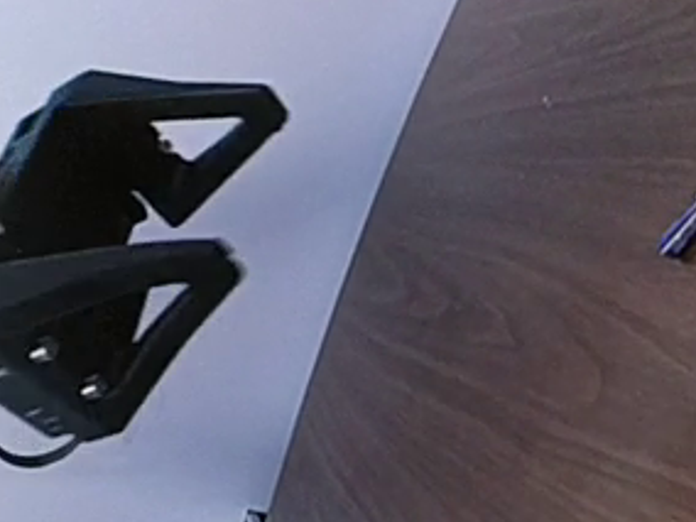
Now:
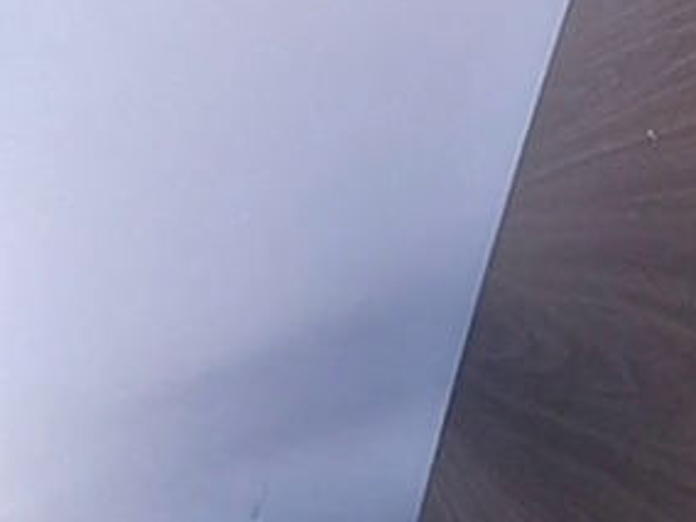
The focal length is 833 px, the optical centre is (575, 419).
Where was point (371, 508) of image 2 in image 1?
[240, 440]
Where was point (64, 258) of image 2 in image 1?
out of view
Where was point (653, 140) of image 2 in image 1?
[547, 107]
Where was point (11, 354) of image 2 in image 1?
out of view
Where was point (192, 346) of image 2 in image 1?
hidden
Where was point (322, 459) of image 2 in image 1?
[196, 389]
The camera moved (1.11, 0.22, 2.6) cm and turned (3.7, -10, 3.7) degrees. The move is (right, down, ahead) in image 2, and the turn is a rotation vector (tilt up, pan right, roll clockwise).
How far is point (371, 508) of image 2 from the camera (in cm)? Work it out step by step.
In image 1: (240, 440)
Lens distortion: too large to triangulate
Depth ≈ 77.4 cm
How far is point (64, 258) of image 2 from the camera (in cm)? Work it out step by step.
In image 1: out of view, so can't triangulate
Depth ≈ 63.6 cm
